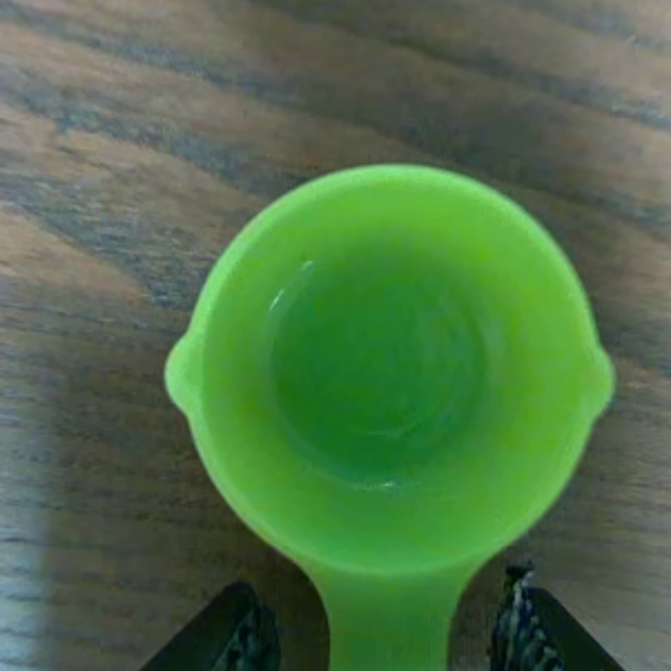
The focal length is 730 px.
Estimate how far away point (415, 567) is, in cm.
8.1
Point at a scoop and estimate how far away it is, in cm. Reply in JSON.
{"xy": [393, 368], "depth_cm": 9.4}
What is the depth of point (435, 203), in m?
0.083
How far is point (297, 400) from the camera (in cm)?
9.3
